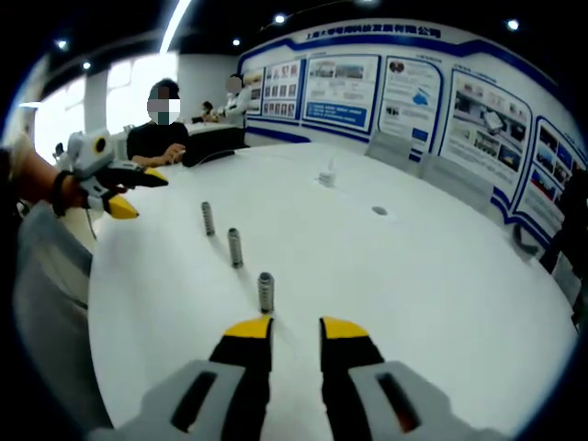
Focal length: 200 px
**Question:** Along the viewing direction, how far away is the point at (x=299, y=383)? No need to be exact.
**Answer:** 13 cm

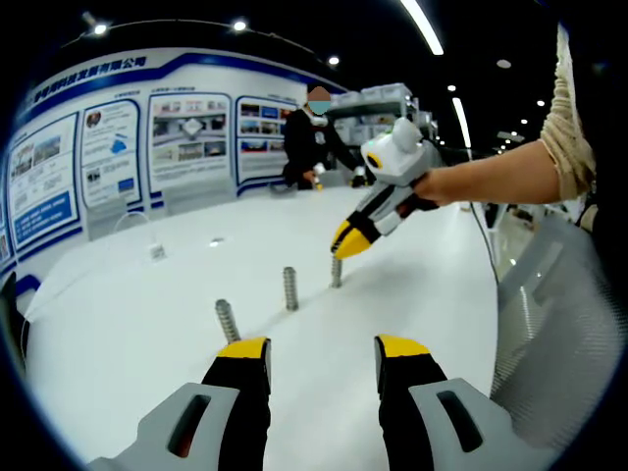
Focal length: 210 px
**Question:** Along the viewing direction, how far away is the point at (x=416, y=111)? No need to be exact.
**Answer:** 215 cm

